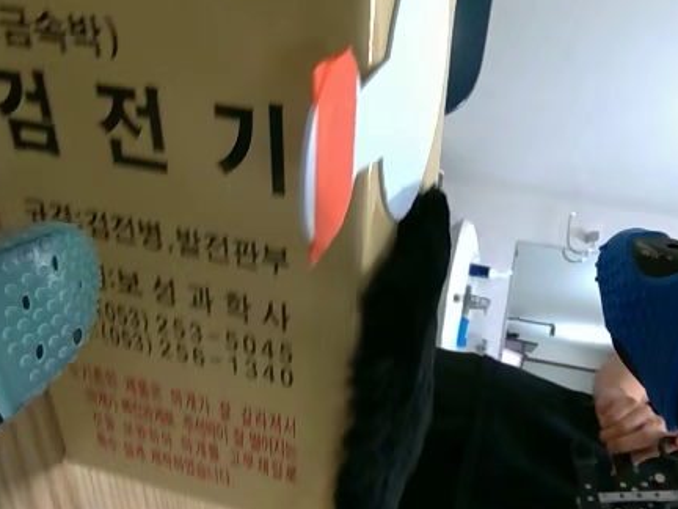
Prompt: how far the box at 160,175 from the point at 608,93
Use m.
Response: 1.865 m

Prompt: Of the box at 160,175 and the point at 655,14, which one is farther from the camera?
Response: the point at 655,14

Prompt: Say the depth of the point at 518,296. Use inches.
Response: 111.1 in

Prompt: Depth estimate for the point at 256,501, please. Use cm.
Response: 19.6 cm

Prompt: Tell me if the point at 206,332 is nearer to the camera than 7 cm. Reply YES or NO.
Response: NO

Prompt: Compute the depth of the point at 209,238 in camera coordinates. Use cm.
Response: 15.1 cm

